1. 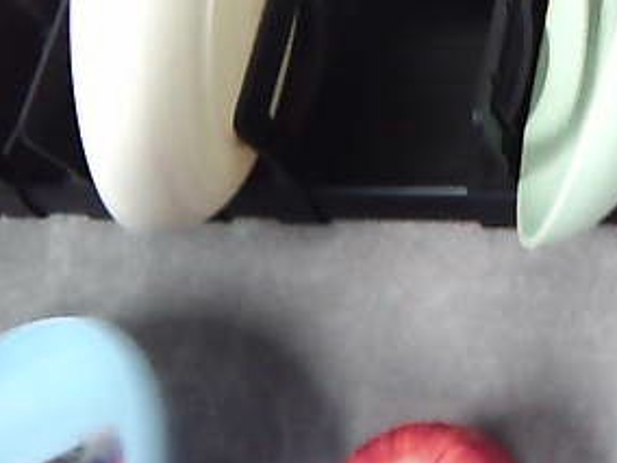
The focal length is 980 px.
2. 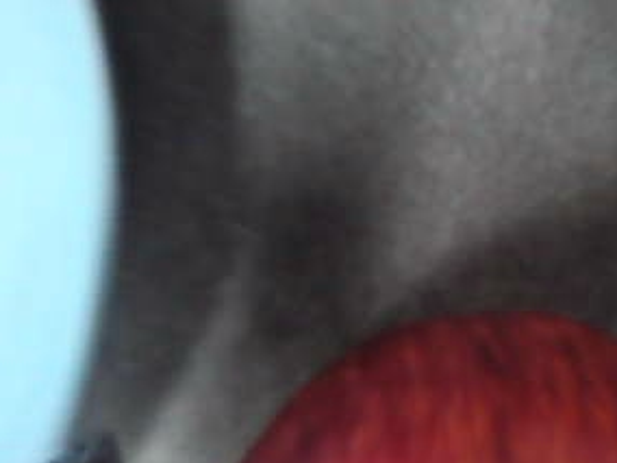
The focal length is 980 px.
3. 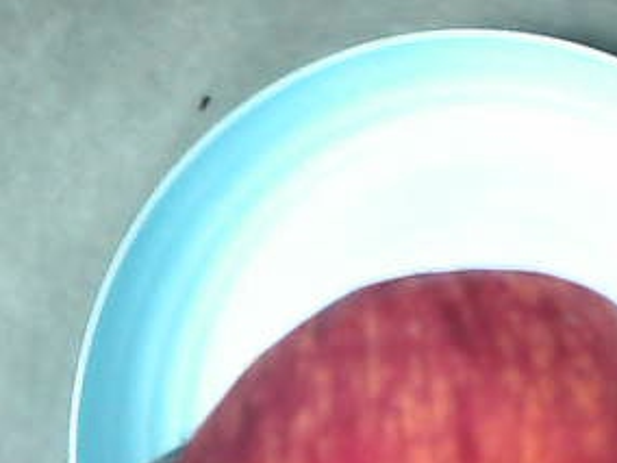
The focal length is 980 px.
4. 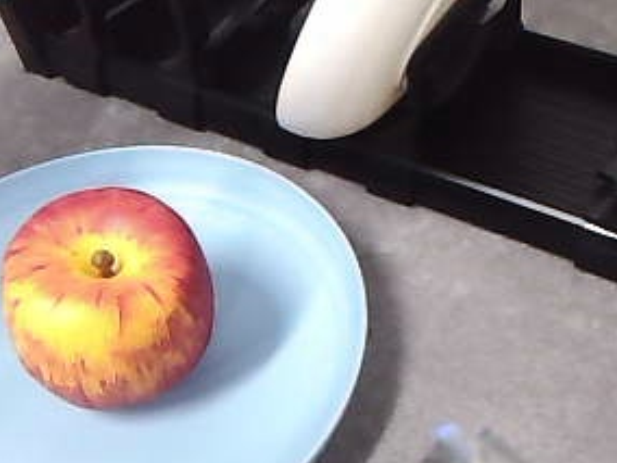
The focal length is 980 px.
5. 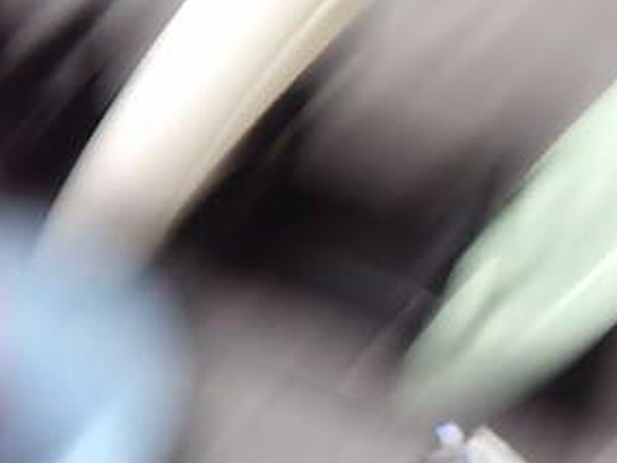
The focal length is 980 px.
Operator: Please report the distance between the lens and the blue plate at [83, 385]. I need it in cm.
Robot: 40.2 cm.
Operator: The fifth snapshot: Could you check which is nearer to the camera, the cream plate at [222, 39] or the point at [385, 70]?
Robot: The cream plate at [222, 39].
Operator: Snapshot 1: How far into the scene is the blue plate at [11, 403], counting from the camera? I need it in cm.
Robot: 47.5 cm.
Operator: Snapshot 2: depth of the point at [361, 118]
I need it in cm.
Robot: 15.5 cm.
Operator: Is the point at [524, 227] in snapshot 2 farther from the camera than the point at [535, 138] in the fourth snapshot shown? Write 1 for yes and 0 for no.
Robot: 0
